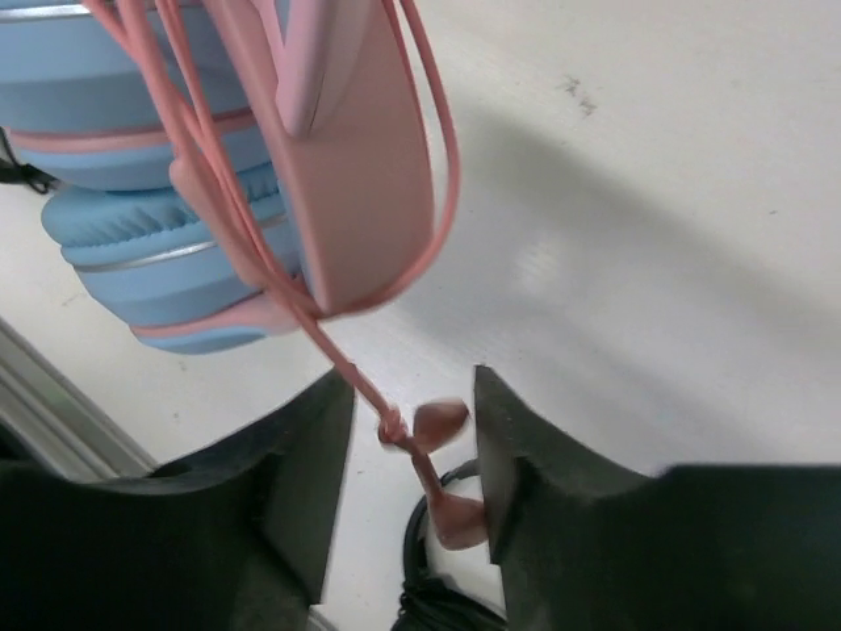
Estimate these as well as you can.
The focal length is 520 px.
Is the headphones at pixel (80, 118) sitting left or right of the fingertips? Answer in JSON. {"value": "left"}
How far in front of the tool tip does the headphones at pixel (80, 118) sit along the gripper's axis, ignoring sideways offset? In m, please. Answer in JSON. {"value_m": 0.015}
